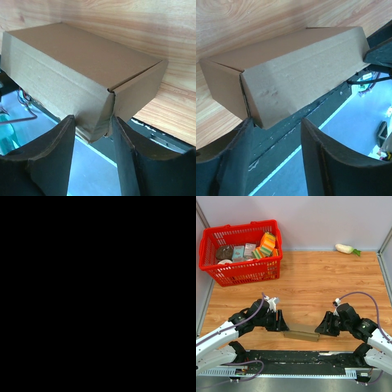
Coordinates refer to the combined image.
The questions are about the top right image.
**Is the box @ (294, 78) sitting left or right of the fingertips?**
right

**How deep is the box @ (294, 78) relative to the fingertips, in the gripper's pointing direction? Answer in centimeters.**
3 centimeters

